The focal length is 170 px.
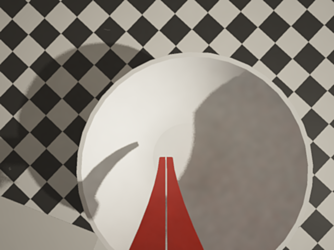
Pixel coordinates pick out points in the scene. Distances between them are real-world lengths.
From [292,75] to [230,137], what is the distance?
8.3 cm

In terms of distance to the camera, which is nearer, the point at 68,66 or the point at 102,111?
the point at 102,111

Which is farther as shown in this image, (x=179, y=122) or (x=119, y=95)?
(x=179, y=122)

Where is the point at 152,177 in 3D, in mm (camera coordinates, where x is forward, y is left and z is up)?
(148, 13, -46)

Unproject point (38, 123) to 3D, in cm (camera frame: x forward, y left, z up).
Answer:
(15.5, 11.9, 0.2)

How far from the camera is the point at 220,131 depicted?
0.15m

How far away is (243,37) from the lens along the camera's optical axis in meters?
0.15

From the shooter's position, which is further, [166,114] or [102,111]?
[166,114]

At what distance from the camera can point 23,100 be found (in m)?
0.15

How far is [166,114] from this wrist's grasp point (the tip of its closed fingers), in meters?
0.04

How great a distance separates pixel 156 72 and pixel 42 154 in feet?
0.43

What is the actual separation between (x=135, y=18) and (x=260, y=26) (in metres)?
0.12

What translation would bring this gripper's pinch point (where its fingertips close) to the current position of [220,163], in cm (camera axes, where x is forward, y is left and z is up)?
(2.1, -4.8, -0.9)

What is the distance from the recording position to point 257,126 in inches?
5.15

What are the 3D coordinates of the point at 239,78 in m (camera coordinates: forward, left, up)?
(0.117, -0.051, 0.033)

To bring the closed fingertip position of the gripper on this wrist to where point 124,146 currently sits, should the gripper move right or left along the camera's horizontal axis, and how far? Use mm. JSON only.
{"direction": "left", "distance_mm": 34}

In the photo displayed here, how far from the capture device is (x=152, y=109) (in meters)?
0.14

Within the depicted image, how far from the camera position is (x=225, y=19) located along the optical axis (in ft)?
0.51

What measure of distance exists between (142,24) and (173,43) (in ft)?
0.11

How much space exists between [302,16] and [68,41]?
0.22 meters

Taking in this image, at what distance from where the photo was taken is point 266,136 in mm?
128

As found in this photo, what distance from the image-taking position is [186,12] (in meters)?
0.15

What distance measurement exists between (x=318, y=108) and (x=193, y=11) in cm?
14.5

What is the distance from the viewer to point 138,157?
0.15 meters
